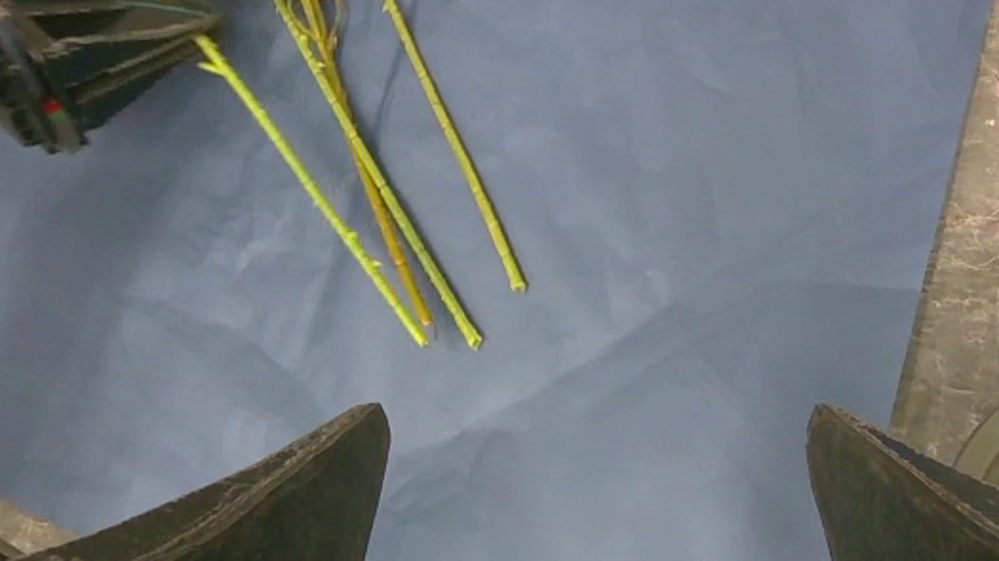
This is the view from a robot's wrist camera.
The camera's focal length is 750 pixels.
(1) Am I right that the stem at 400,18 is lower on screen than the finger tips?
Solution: no
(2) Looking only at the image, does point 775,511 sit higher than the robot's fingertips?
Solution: no
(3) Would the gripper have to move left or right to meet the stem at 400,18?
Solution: left
